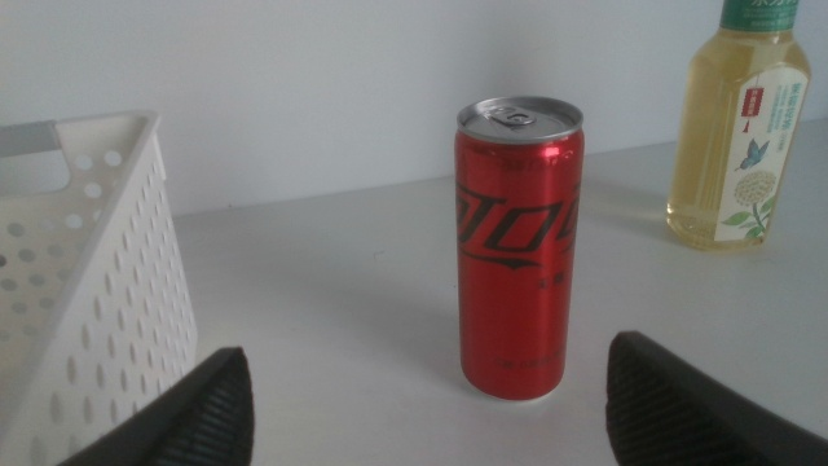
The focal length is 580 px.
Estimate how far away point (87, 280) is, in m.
0.179
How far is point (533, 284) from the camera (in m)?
0.265
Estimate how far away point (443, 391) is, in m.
0.330
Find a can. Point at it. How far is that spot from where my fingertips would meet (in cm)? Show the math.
Where the fingertips would meet: at (433, 385), depth ≈ 11.9 cm
Can: at (518, 246), depth ≈ 25.3 cm
Forward = object depth - fingertip depth = 25.3 - 11.9 = 13.4 cm
Right of the fingertips ≈ 4.1 cm
Down from the fingertips ≈ -2.5 cm
Straight-line distance = √(forward² + right² + down²) = √(13.4² + 4.1² + (-2.5)²) = 14.2 cm
